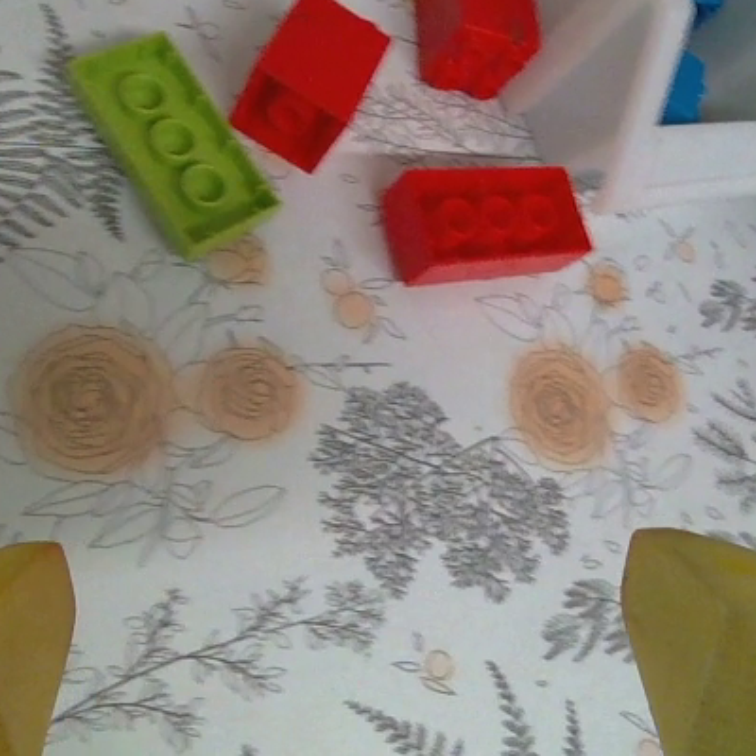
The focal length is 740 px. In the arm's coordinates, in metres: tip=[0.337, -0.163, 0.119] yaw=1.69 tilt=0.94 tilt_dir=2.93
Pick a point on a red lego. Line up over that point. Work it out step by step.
Red lego: at (316, 67)
Going straight down, the gripper lands at: (181, 600)
Error right in the picture ≈ 0.021 m
Error up in the picture ≈ 0.141 m
Picture right, in the arm's axes = (cos(yaw), sin(yaw)) = (cos(1.69), sin(1.69)) = (-0.119, 0.993)
Picture up, in the arm's axes = (-sin(yaw), cos(yaw)) = (-0.993, -0.119)
Move = error right * picture right + error up * picture up = 0.021 * (-0.119, 0.993) + 0.141 * (-0.993, -0.119) = (-0.143, 0.004) m
Goal = tip + move = (0.337, -0.163) + (-0.143, 0.004) = (0.194, -0.159) m
Length of the move = sqrt((-0.143)^2 + 0.004^2) = 0.143 m
Lined up before moving (within 0.02 m)? 0.143 >= 0.02, so no
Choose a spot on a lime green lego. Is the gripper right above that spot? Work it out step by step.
Lime green lego: at (148, 104)
Going straight down, the gripper lands at: (181, 600)
Error right in the picture ≈ -0.023 m
Error up in the picture ≈ 0.131 m
Picture right, in the arm's axes = (cos(yaw), sin(yaw)) = (cos(1.69), sin(1.69)) = (-0.119, 0.993)
Picture up, in the arm's axes = (-sin(yaw), cos(yaw)) = (-0.993, -0.119)
Move = error right * picture right + error up * picture up = -0.023 * (-0.119, 0.993) + 0.131 * (-0.993, -0.119) = (-0.127, -0.038) m
Goal = tip + move = (0.337, -0.163) + (-0.127, -0.038) = (0.210, -0.201) m
Length of the move = sqrt((-0.127)^2 + (-0.038)^2) = 0.133 m
Lined up (within 0.02 m)? 0.133 >= 0.02, so no
